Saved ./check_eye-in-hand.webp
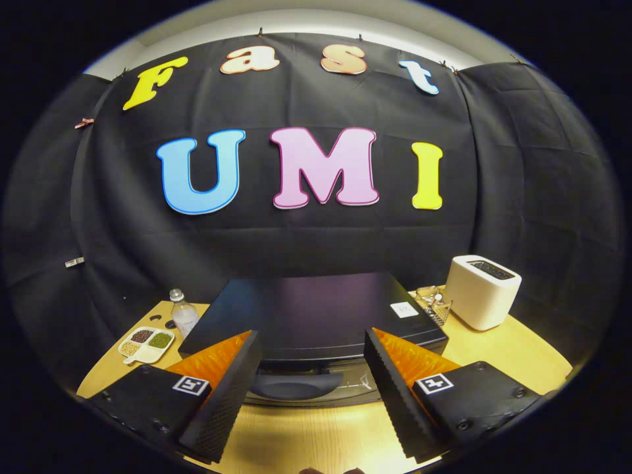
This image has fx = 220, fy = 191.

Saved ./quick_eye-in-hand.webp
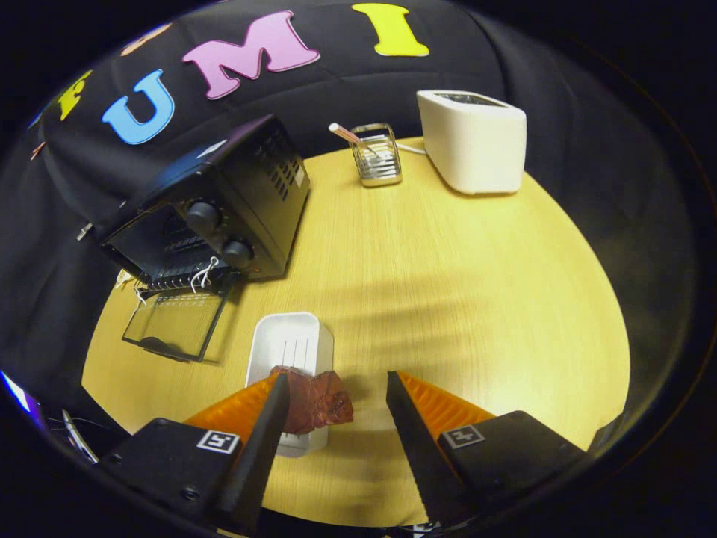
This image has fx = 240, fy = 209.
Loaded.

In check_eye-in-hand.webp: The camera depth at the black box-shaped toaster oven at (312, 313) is 26.6 centimetres.
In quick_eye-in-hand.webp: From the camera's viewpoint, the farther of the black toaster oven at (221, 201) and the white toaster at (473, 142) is the white toaster.
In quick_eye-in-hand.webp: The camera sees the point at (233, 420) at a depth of 7.6 centimetres.
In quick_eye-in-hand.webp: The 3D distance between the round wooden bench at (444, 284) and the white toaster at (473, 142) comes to 20.4 centimetres.
